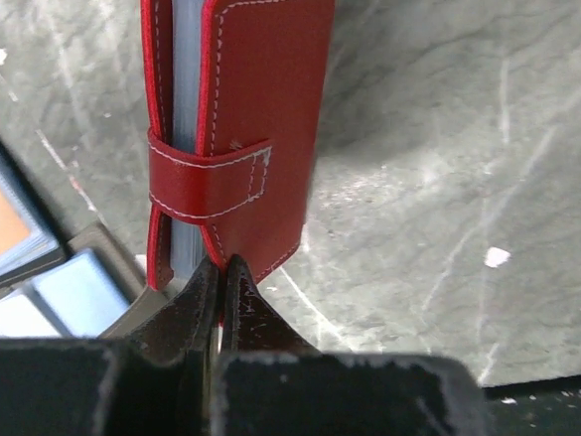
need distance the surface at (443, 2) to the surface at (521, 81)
3.9 centimetres.
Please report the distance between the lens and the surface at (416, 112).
16.8 centimetres.
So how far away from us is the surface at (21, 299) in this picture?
25.7 centimetres.
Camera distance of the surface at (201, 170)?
11.3 centimetres.
